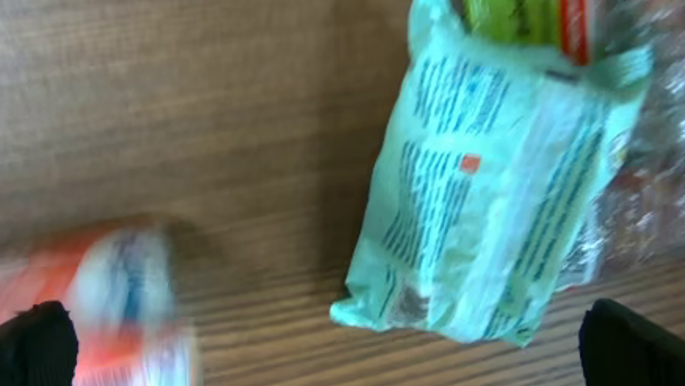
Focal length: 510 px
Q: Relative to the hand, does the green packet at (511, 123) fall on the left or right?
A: Right.
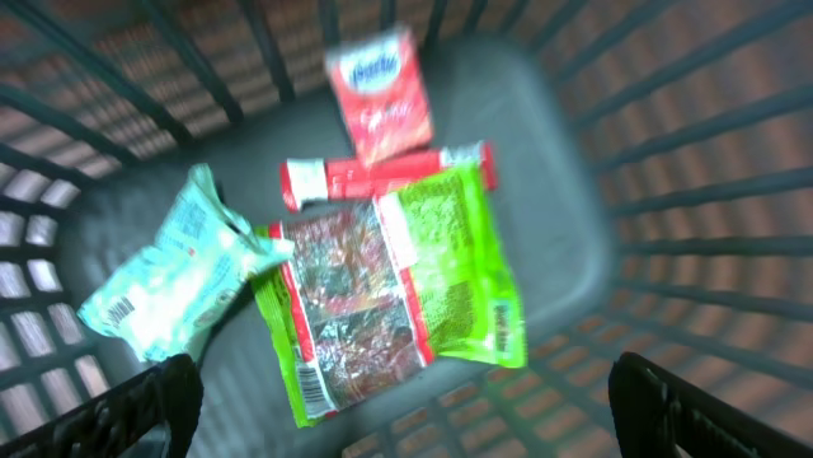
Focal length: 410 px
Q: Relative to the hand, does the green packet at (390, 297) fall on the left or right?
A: Left.
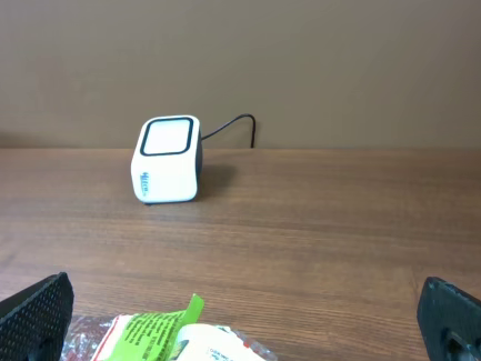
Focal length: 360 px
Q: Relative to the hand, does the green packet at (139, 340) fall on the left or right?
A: Left.
